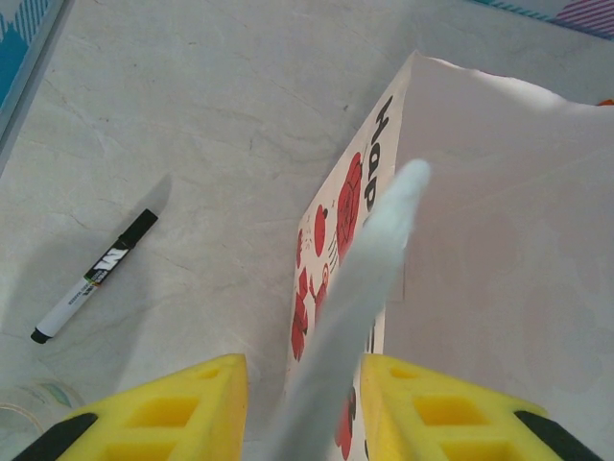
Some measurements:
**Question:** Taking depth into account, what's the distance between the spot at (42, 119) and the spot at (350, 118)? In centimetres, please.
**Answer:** 31.5 centimeters.

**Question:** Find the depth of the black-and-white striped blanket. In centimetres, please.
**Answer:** Not in this picture.

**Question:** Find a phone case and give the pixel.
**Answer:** Phone case not found.

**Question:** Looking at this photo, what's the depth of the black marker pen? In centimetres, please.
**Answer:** 33.2 centimeters.

